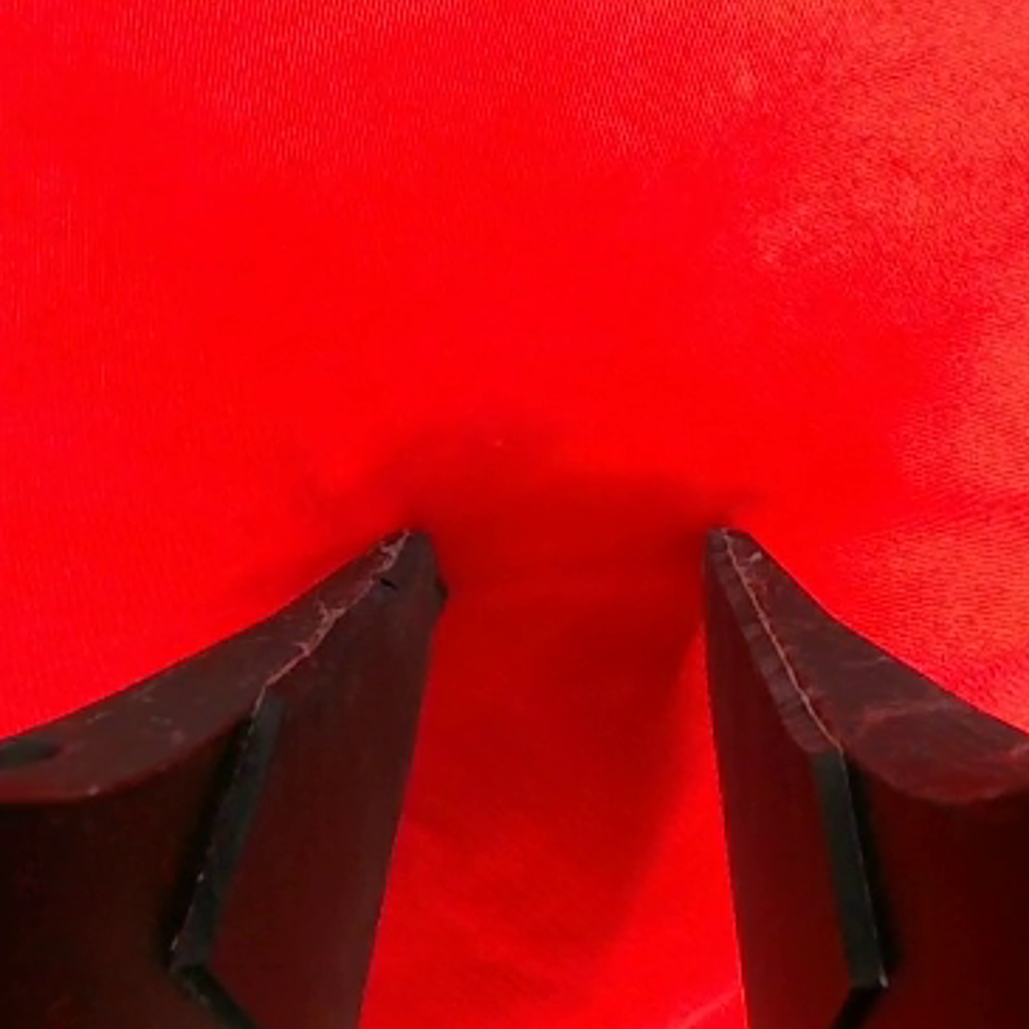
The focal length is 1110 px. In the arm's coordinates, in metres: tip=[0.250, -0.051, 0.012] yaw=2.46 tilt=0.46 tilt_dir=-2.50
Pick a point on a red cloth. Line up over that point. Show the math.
Red cloth: pixel (951, 167)
Where the gripper would land: (554, 540)
Error right in the image ≈ 0.051 m
Error up in the image ≈ 0.049 m
Image right, in the arm's axes = (cos(yaw), sin(yaw)) = (cos(2.46), sin(2.46)) = (-0.777, 0.630)
Image up, in the arm's axes = (-sin(yaw), cos(yaw)) = (-0.630, -0.777)
Move = error right · image right + error up · image up = 0.051 · (-0.777, 0.630) + 0.049 · (-0.630, -0.777) = (-0.070, -0.006) m
Goal = tip + move = (0.250, -0.051) + (-0.070, -0.006) = (0.180, -0.057) m
Length of the move = √((-0.070)² + (-0.006)²) = 0.070 m
Lined up to begin with (within 0.02 m)? 0.070 ≥ 0.02, so no
